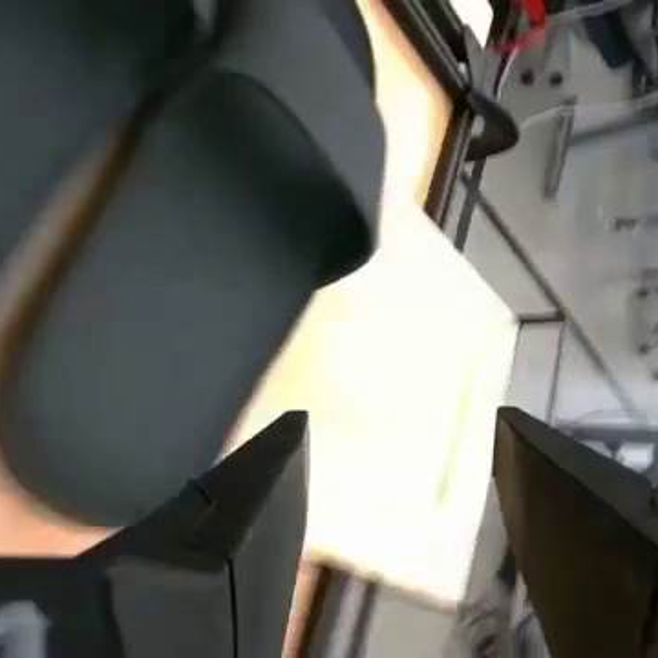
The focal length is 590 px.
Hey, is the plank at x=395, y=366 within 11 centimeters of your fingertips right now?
No
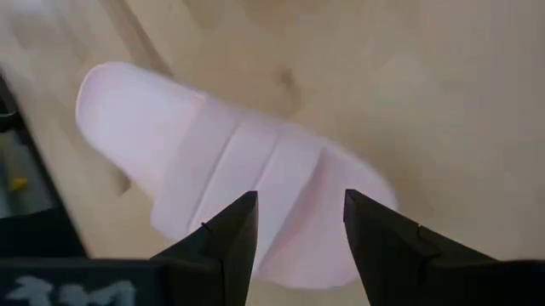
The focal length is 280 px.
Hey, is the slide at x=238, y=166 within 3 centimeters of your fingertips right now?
No
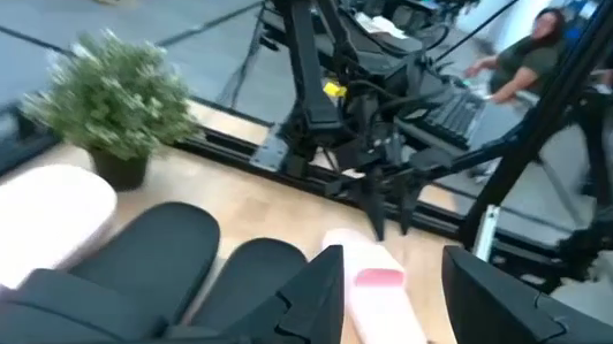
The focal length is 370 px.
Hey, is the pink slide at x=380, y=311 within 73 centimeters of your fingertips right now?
Yes
